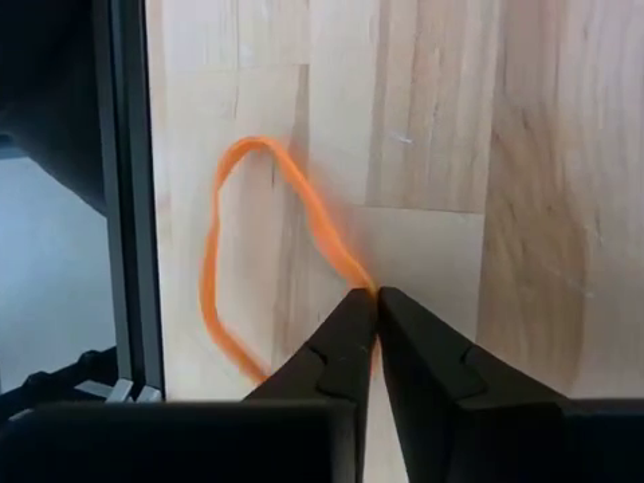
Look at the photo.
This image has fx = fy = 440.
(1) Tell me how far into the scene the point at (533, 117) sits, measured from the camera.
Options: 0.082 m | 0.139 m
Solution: 0.082 m
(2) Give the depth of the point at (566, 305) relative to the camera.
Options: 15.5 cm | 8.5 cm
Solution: 8.5 cm
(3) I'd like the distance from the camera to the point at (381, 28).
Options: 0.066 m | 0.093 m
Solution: 0.093 m
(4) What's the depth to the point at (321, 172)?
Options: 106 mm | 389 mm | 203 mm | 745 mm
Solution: 106 mm
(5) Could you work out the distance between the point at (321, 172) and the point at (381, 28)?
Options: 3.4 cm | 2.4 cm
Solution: 3.4 cm
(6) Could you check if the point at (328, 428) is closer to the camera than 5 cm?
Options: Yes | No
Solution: Yes
